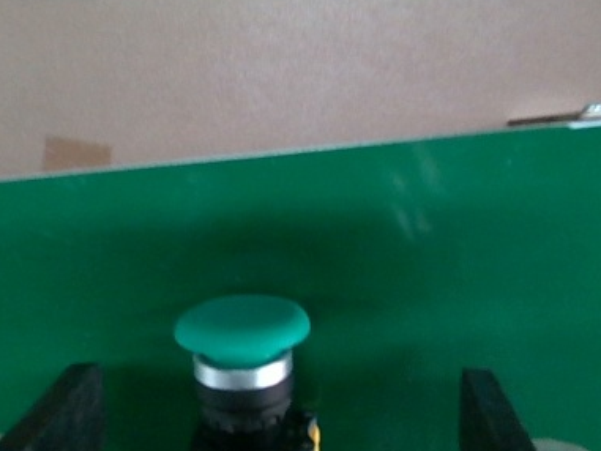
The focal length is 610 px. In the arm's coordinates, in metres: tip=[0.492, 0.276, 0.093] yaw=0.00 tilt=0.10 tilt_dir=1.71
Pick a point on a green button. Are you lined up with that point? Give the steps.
Green button: pixel (240, 412)
Going straight down, the gripper lands at: (287, 380)
Error right in the image ≈ -0.013 m
Error up in the image ≈ -0.007 m
Image right, in the arm's axes = (cos(yaw), sin(yaw)) = (cos(0.00), sin(0.00)) = (1.000, 0.000)
Image up, in the arm's axes = (-sin(yaw), cos(yaw)) = (0.000, 1.000)
Move = error right × image right + error up × image up = -0.013 × (1.000, 0.000) + (-0.007) × (0.000, 1.000) = (-0.013, -0.007) m
Goal = tip + move = (0.492, 0.276) + (-0.013, -0.007) = (0.479, 0.269) m
Length of the move = √((-0.013)² + (-0.007)²) = 0.015 m
Lined up (within 0.02 m)? 0.015 < 0.02, so yes
